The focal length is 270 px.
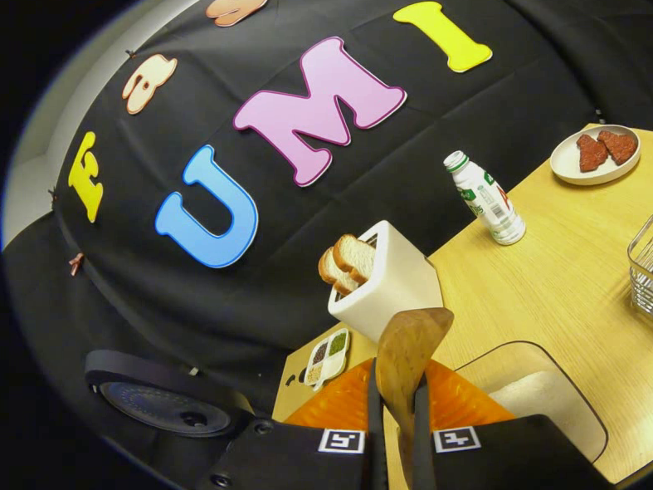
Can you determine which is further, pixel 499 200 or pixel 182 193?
pixel 182 193

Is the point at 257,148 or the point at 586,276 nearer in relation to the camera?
the point at 586,276

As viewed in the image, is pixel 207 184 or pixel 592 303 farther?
pixel 207 184

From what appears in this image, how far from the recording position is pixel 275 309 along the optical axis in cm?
76.1

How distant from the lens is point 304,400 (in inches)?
20.00

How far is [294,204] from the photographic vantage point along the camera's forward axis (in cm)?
65.4

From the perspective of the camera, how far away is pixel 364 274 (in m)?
0.385

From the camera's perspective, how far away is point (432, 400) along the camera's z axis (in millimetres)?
85

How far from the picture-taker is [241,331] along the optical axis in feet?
2.569

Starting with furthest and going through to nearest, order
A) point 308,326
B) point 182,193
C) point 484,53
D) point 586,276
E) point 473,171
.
1. point 308,326
2. point 182,193
3. point 484,53
4. point 473,171
5. point 586,276

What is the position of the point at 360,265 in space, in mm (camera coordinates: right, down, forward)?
(50, 34, 392)

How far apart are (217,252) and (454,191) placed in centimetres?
66.9

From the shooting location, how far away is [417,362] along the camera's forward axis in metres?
0.103

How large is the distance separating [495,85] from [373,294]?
64.9cm

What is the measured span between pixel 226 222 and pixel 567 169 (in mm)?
813

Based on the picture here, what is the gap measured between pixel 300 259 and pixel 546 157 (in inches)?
29.58

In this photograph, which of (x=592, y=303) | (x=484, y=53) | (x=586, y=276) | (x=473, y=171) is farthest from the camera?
(x=484, y=53)

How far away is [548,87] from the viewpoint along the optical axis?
0.413m

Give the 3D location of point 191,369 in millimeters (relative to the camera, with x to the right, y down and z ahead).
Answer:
(-513, 479, 757)

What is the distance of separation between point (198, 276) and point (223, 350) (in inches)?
11.09

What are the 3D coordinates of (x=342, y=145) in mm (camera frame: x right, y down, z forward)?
(27, -263, 586)

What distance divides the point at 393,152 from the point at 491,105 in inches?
11.71

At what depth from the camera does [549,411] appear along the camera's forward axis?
0.131m
